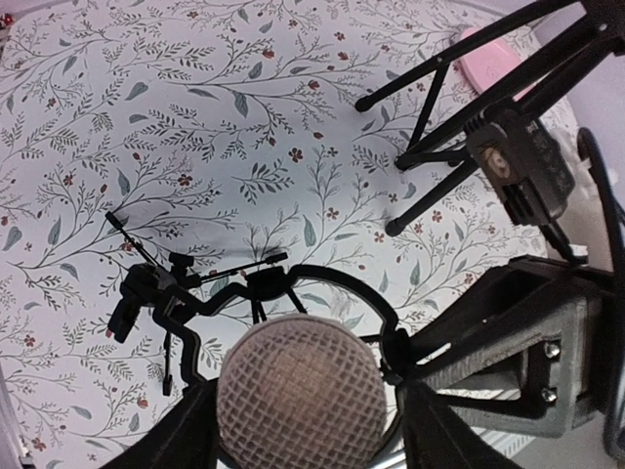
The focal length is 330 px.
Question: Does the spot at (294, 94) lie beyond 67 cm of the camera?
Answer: No.

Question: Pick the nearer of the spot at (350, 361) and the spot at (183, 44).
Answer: The spot at (350, 361).

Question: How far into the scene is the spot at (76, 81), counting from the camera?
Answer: 31.7 cm.

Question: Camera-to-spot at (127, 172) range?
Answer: 32.0 cm.

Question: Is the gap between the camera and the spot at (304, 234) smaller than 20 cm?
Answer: No.

